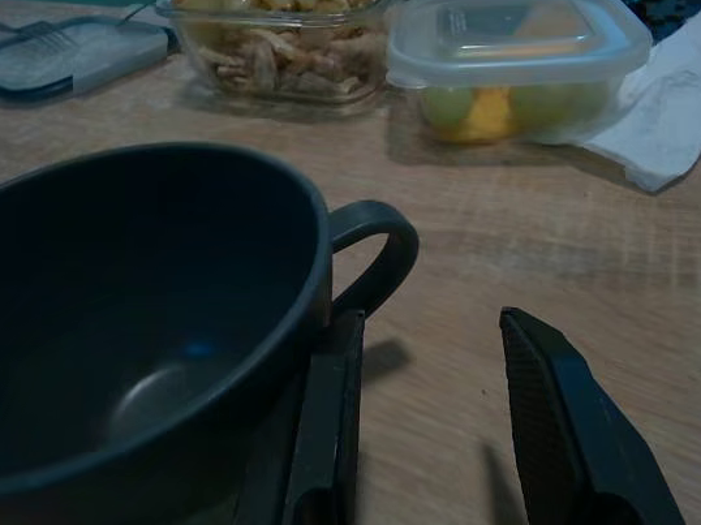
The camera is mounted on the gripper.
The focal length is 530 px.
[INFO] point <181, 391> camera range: 15.2 centimeters.
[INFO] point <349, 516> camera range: 7.2 centimeters.
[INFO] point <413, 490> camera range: 13.6 centimeters.
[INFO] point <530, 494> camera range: 8.3 centimeters.
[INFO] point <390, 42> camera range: 25.6 centimeters.
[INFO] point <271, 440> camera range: 7.3 centimeters.
